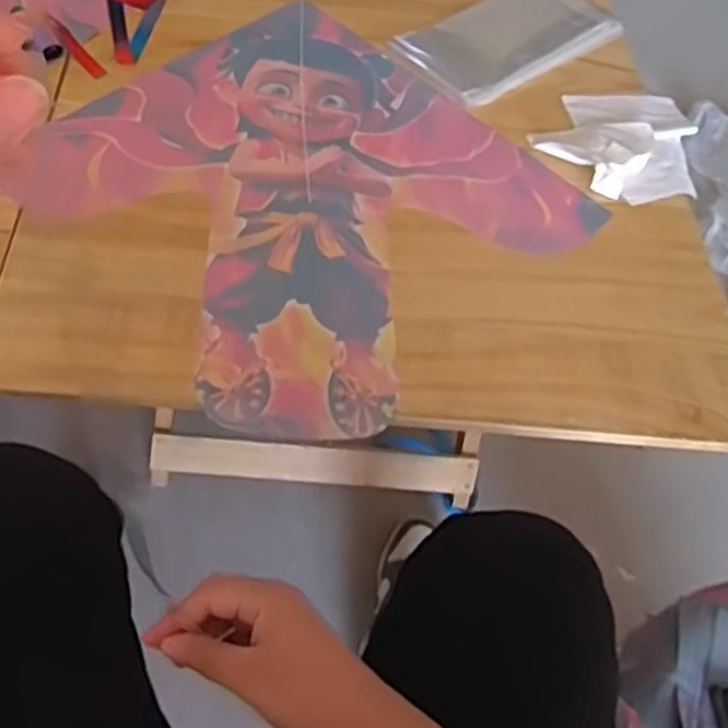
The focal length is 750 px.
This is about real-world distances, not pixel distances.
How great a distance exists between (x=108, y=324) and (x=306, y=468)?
1.708 ft

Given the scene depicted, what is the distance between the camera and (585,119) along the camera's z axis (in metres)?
0.97

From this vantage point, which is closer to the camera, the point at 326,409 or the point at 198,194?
the point at 326,409

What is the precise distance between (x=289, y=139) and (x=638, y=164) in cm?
42.6

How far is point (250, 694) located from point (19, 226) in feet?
1.70

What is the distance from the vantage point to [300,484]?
1.18 meters

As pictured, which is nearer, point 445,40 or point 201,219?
point 201,219

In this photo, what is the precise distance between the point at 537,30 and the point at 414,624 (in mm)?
781

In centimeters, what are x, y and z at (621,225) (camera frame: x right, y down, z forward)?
(29.5, -16.9, 91.0)

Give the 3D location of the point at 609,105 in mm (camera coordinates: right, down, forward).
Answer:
(314, -340, 981)

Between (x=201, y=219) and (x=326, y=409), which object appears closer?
(x=326, y=409)

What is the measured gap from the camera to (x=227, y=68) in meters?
0.91

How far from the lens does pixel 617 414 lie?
777 millimetres

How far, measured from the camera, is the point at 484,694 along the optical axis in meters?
0.67

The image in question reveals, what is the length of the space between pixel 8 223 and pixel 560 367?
0.59 m

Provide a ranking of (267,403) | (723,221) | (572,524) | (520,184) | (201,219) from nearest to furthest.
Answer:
1. (267,403)
2. (201,219)
3. (520,184)
4. (572,524)
5. (723,221)

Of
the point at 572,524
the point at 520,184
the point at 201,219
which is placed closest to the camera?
the point at 201,219

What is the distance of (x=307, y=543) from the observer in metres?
1.18

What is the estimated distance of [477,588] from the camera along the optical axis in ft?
2.30

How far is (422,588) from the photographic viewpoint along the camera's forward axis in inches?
28.43

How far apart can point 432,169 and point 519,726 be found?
21.98 inches

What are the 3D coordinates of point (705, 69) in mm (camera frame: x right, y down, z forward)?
(843, -746, 1905)

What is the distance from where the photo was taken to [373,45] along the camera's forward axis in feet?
3.23
